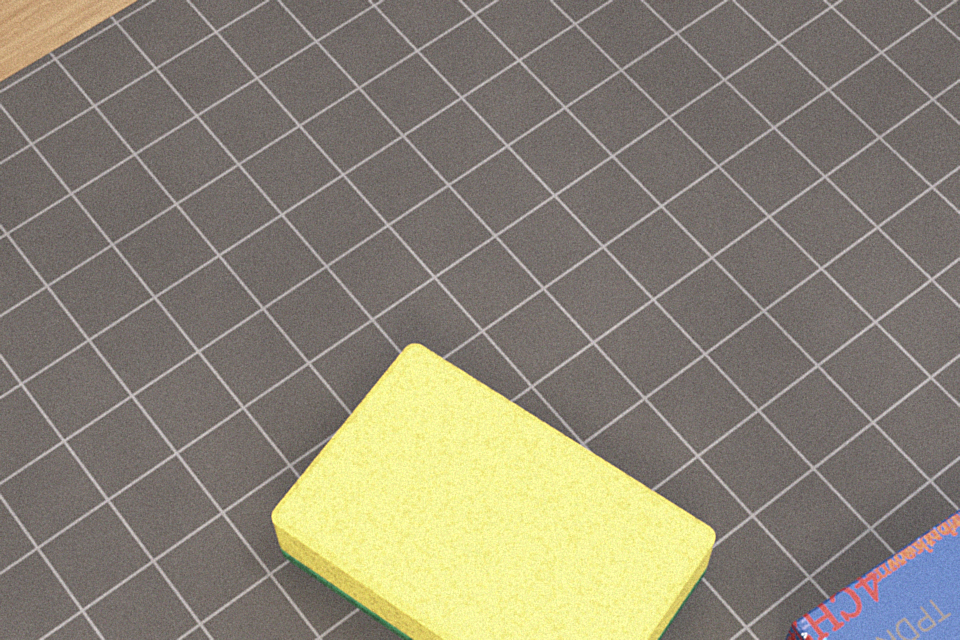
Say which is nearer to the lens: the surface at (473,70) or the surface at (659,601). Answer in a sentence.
Between the surface at (473,70) and the surface at (659,601), the lens is nearest to the surface at (659,601).

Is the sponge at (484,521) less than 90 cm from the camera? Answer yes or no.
yes

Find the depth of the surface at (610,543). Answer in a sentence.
The surface at (610,543) sits 50.5 cm from the camera.

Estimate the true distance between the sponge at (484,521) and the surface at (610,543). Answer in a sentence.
The vector from the sponge at (484,521) to the surface at (610,543) has a length of 3.5 cm.

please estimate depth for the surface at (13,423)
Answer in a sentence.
In this image, the depth of the surface at (13,423) is roughly 55.5 cm.

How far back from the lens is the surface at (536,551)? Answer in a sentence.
The scene depth at the surface at (536,551) is 50.4 cm.

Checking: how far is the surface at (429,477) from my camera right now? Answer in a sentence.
Measured from the camera, the surface at (429,477) is 51.4 cm away.

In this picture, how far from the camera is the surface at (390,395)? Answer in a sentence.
The distance from the camera to the surface at (390,395) is 52.6 cm.

